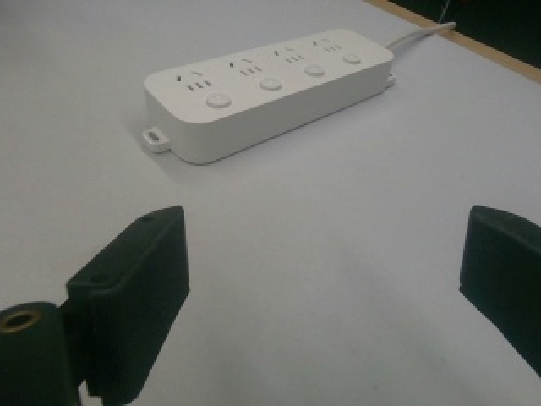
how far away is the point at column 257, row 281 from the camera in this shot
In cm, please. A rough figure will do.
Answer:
18 cm
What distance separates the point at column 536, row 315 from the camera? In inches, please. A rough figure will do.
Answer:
3 in
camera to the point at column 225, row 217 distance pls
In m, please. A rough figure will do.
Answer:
0.21 m
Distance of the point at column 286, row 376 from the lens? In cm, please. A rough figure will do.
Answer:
15 cm
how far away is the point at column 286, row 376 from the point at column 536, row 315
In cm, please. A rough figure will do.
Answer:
10 cm
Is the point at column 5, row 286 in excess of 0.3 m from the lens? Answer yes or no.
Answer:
No
